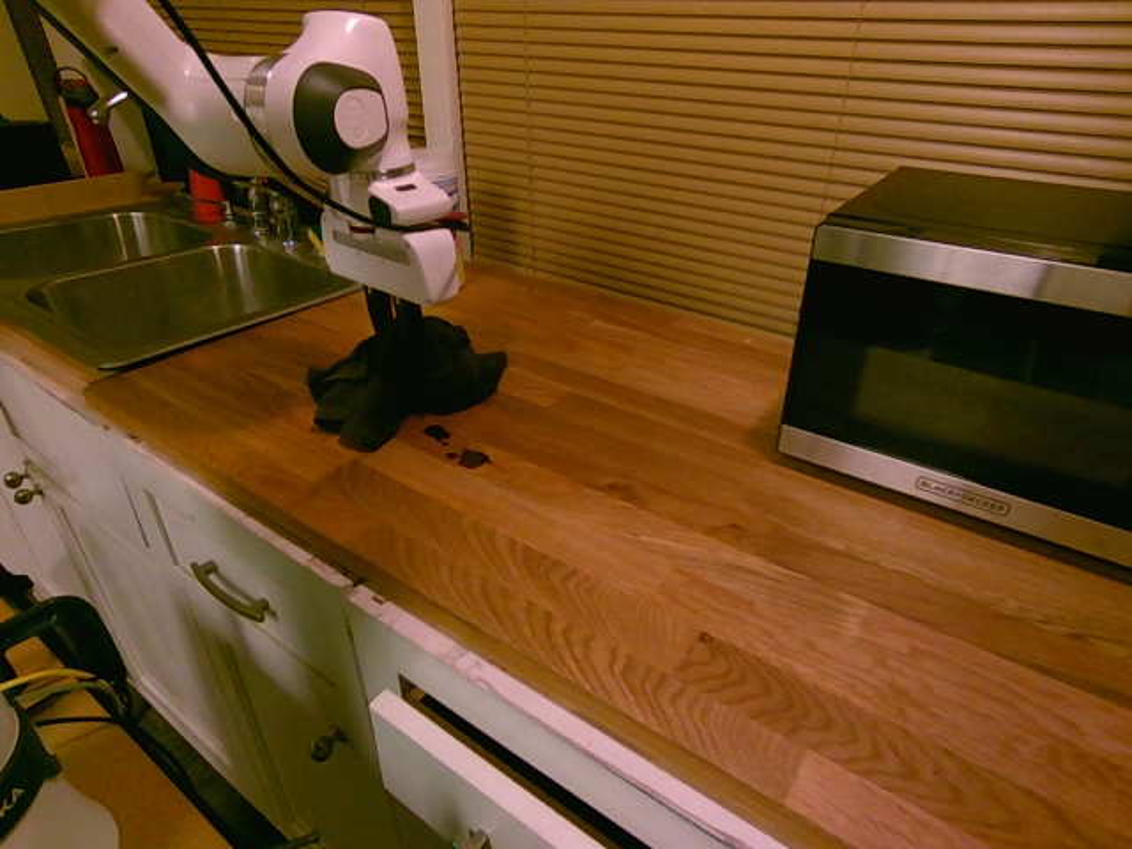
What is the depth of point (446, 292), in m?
0.671
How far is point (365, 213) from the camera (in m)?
0.654
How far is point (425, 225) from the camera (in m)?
0.653
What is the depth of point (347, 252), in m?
0.744
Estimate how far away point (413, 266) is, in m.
0.664
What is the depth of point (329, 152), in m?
0.559
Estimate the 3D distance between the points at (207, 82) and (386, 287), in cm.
23.0
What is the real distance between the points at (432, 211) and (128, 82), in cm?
24.6
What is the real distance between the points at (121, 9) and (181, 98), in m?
0.072
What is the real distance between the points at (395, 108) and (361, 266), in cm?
16.7
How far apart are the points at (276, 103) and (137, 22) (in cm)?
10.6
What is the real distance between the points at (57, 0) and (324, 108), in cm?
16.9
